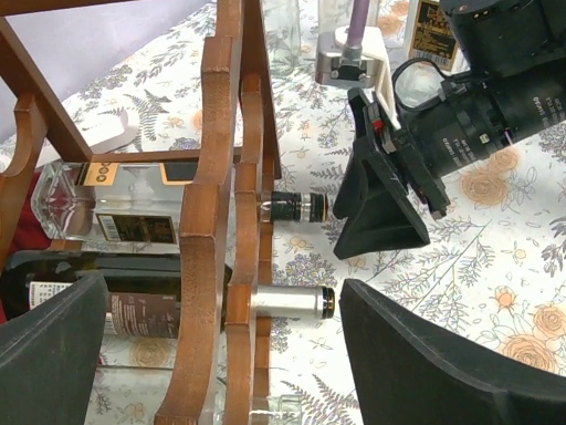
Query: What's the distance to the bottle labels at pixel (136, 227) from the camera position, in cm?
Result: About 43.9 cm
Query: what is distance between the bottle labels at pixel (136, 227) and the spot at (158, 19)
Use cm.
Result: About 36.9 cm
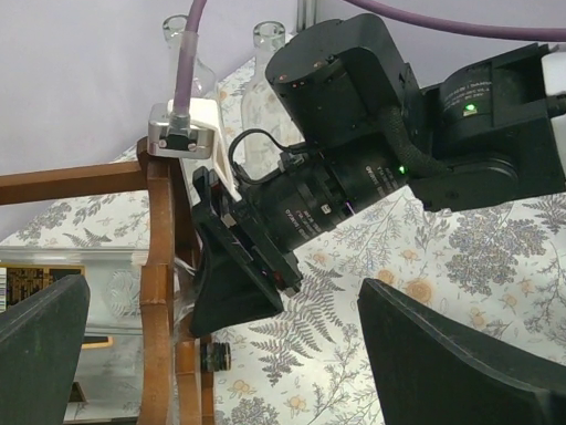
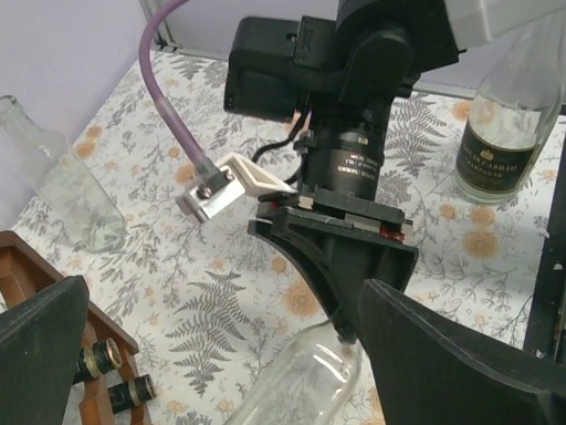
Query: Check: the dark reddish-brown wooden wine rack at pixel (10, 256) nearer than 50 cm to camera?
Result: Yes
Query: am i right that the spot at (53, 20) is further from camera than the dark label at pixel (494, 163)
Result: Yes
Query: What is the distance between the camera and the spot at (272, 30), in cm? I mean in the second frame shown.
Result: About 44.2 cm
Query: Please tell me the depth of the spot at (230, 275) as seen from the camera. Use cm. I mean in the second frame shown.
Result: About 33.9 cm
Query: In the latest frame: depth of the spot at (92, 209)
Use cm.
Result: About 58.9 cm
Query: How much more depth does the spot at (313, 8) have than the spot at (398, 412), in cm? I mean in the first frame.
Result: About 56.8 cm
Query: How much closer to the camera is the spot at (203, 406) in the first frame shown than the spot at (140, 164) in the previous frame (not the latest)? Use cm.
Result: 17.1 cm
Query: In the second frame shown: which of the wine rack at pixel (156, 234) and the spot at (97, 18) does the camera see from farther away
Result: The spot at (97, 18)
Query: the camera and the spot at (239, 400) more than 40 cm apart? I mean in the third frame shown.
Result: Yes
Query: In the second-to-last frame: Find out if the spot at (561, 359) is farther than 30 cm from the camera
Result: Yes
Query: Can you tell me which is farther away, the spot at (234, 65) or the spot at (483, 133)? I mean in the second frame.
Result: The spot at (234, 65)
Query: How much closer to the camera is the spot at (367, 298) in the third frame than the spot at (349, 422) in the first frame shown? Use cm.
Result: 24.6 cm
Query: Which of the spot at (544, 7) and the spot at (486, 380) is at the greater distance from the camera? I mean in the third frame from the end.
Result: The spot at (544, 7)
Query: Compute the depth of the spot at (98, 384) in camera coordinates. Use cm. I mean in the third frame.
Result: About 40.4 cm
